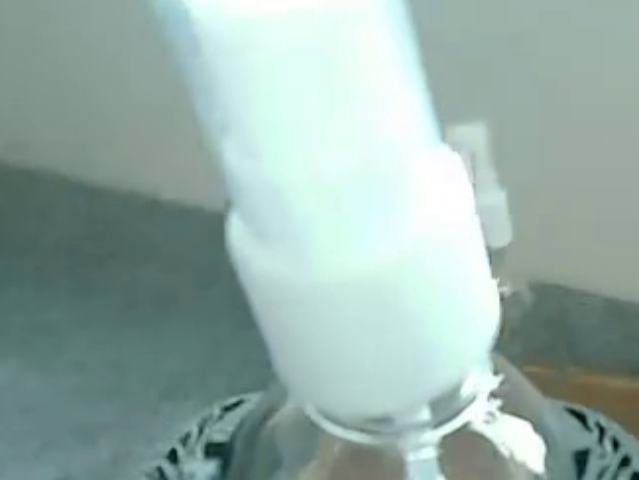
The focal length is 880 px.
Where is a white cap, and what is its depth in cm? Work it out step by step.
Position in the image: (358, 254)
Opposite edges: (227, 183), (433, 118)
Size in the image = √((433 − 227)² + (183 − 118)²) = 216 px
True size ≈ 1.9 cm
Distance = focal length × true size / size in the image = 880 × 1.9 / 216 = 7.7 cm
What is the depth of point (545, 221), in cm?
47.0
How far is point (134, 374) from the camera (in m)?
0.394
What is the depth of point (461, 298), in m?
0.086
